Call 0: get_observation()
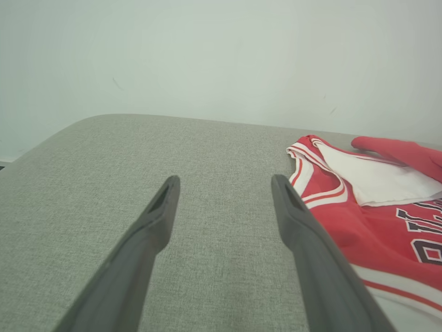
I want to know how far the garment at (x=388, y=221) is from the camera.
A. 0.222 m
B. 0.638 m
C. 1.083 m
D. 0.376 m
A.

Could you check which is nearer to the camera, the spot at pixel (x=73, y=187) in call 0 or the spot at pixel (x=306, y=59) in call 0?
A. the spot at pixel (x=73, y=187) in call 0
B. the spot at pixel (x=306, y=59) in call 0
A.

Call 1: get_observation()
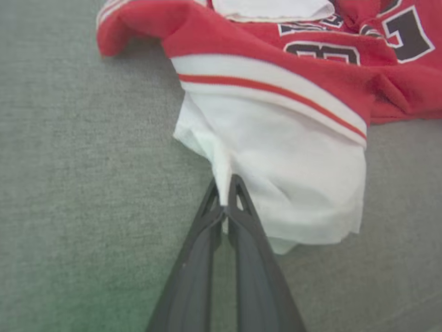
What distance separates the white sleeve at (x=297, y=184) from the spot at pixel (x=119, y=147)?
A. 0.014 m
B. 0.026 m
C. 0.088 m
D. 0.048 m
C.

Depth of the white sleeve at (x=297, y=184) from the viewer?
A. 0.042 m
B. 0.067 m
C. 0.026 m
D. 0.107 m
D.

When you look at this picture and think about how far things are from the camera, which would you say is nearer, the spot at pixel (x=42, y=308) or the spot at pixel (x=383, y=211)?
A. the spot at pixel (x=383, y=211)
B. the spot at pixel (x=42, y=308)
B.

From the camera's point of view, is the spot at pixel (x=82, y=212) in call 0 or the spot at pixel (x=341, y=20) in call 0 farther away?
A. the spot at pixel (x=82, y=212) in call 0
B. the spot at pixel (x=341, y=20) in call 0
B.

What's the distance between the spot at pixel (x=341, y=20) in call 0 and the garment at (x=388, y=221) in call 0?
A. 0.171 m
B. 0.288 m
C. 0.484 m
C.

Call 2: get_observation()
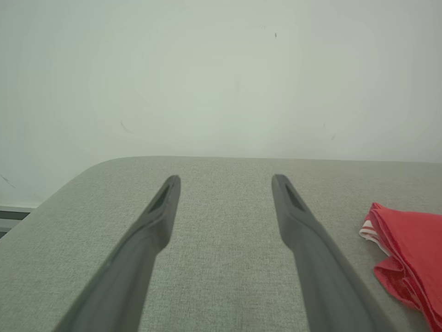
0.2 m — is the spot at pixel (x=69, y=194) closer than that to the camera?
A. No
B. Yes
A.

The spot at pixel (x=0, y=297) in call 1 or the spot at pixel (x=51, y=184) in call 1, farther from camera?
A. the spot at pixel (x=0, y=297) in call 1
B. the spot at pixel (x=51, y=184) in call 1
B.

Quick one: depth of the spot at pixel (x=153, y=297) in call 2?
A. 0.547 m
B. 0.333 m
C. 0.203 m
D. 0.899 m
C.

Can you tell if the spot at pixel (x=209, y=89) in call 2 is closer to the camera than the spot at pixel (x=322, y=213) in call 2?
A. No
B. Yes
A.

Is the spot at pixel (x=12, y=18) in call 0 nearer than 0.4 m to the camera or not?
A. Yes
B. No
B.

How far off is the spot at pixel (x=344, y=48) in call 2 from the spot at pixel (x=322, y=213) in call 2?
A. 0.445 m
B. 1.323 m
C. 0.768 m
A.

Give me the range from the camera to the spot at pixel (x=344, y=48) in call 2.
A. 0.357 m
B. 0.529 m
B.

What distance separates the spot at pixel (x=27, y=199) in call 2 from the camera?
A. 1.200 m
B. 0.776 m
B.

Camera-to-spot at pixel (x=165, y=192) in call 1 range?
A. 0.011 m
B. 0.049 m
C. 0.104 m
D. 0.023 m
C.

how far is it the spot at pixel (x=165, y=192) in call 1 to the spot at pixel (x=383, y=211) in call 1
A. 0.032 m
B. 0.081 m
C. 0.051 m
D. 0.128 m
D.

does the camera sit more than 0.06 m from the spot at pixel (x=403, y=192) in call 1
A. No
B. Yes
B.

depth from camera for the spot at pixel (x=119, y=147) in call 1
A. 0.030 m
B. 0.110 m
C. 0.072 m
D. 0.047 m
B.

